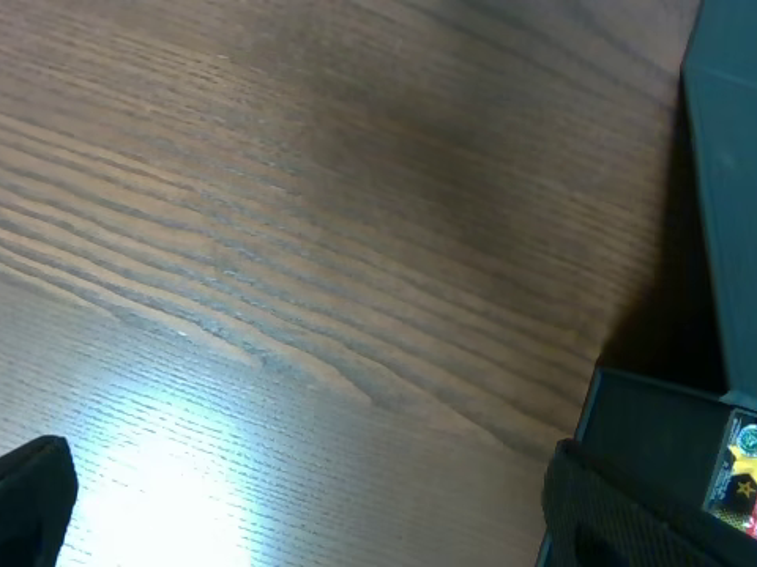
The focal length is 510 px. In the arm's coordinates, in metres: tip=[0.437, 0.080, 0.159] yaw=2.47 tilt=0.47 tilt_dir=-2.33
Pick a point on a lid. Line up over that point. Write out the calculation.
Lid: at (745, 68)
Where the gripper would land: (287, 355)
Offset right in the picture: about 0.241 m
Offset up in the picture: about 0.156 m
Picture right, in the arm's axes = (cos(yaw), sin(yaw)) = (cos(2.47), sin(2.47)) = (-0.783, 0.622)
Picture up, in the arm's axes = (-sin(yaw), cos(yaw)) = (-0.622, -0.783)
Move = offset right * picture right + offset up * picture up = 0.241 * (-0.783, 0.622) + 0.156 * (-0.622, -0.783) = (-0.286, 0.028) m
New position = tip + move = (0.437, 0.080) + (-0.286, 0.028) = (0.151, 0.108) m
Length of the move = sqrt((-0.286)^2 + 0.028^2) = 0.287 m
Lined up already (within 0.02 m)? 0.287 >= 0.02, so no
